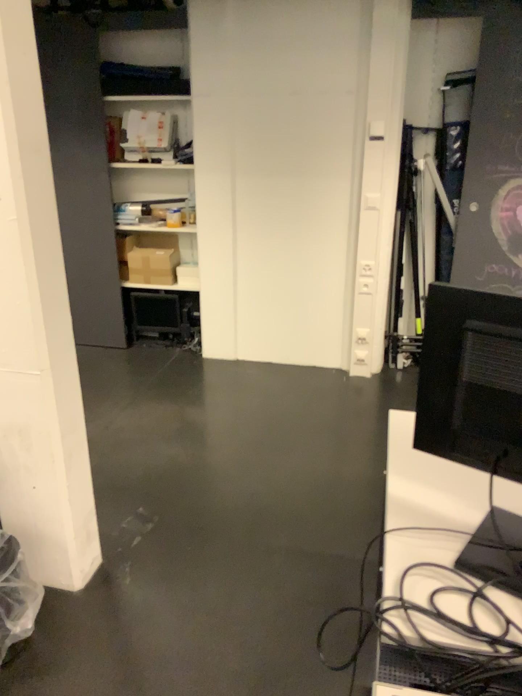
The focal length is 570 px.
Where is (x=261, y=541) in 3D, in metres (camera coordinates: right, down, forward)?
(0.00, 0.78, 2.22)

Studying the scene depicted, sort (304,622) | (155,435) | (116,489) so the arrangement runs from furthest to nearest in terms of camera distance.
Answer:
(155,435)
(116,489)
(304,622)

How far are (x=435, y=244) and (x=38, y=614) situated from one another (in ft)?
9.78

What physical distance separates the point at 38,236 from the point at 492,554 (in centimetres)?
136

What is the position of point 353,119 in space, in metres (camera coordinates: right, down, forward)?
(0.52, -1.24, 3.21)

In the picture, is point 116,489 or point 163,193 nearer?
point 116,489

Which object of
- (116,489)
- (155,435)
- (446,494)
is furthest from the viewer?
(155,435)

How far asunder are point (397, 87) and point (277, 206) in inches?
36.8

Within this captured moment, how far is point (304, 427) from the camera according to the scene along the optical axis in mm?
3055

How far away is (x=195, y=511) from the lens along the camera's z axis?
7.85 feet

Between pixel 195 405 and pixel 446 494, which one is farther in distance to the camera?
pixel 195 405

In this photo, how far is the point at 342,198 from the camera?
340 cm

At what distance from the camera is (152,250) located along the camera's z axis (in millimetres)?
4004

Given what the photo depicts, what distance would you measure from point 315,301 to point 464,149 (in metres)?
1.24

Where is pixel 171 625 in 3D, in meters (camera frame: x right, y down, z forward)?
(-0.28, 0.91, 1.83)

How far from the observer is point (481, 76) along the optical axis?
3.08 m

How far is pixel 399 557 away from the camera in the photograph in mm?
1088

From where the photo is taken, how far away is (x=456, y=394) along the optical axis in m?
1.08

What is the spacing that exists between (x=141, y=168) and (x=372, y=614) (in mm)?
3192

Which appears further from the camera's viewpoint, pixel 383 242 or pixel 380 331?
pixel 380 331

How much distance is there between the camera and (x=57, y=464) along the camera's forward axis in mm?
1800

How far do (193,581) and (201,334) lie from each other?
2.11m

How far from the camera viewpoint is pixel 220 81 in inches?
131
